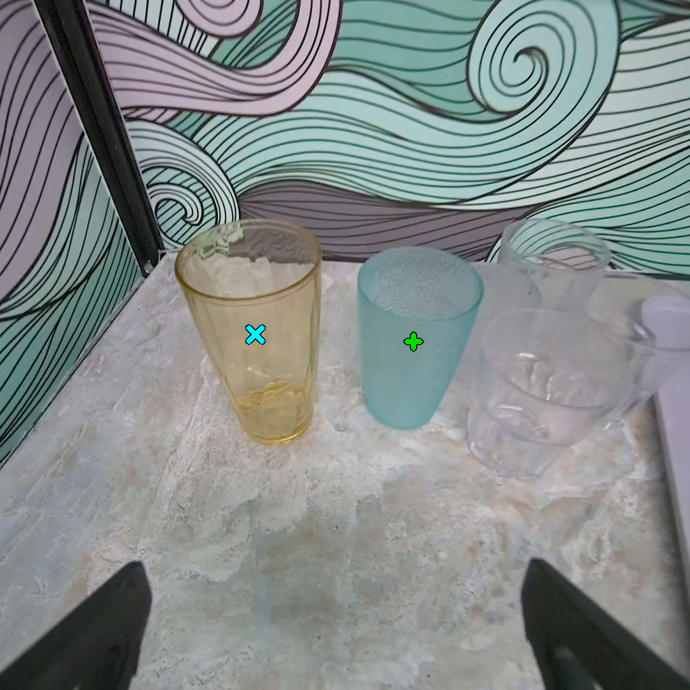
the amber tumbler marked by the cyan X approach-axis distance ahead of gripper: 0.135 meters
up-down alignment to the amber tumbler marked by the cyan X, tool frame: 0.001 meters up
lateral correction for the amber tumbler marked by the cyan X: 0.042 meters to the left
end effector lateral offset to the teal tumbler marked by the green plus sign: 0.049 meters to the right
